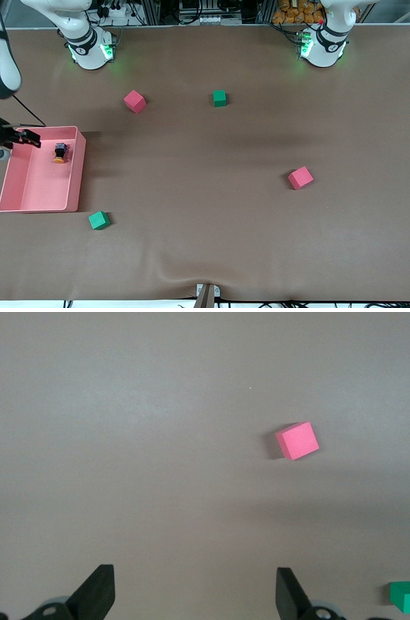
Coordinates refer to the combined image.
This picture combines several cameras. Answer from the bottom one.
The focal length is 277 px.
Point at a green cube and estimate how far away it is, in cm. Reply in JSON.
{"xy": [407, 597], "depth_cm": 61.9}
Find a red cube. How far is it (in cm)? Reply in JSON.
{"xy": [298, 440], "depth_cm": 55.5}
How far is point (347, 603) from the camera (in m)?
0.677
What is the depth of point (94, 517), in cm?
64.3
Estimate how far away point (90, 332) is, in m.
0.573
